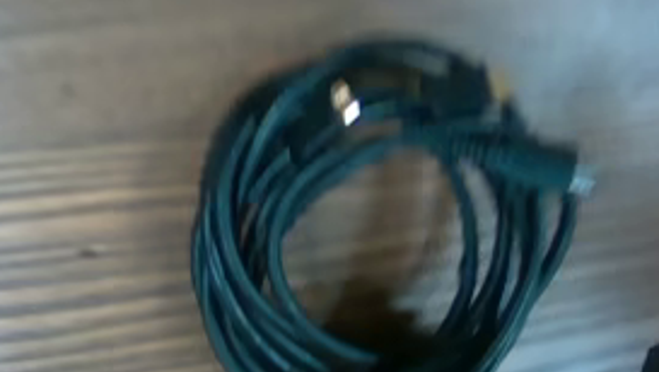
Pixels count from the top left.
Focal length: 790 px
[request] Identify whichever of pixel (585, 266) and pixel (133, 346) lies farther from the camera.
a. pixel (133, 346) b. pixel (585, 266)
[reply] b
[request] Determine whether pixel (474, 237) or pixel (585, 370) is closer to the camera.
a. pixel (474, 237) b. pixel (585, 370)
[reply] a
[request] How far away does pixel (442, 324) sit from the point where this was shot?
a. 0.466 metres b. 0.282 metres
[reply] b
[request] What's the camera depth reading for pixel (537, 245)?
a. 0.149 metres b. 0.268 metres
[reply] b
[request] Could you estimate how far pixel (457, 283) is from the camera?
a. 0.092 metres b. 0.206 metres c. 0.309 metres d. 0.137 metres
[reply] c
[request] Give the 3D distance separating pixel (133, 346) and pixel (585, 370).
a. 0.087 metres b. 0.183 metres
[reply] b
